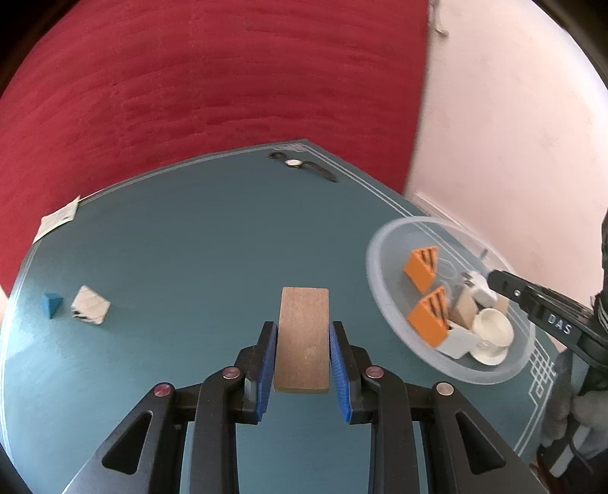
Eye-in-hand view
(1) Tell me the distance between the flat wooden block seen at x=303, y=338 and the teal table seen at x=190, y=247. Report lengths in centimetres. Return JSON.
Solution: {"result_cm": 21.4}
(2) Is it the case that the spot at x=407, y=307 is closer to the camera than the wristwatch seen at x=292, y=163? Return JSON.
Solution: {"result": true}
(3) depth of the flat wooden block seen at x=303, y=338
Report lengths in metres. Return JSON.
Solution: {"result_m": 0.116}
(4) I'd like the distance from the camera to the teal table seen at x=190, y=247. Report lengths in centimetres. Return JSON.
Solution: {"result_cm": 26.5}
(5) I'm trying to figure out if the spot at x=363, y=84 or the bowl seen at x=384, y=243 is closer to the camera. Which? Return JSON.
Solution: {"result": "bowl seen at x=384, y=243"}
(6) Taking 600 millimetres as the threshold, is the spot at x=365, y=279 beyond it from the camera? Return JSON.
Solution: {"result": false}
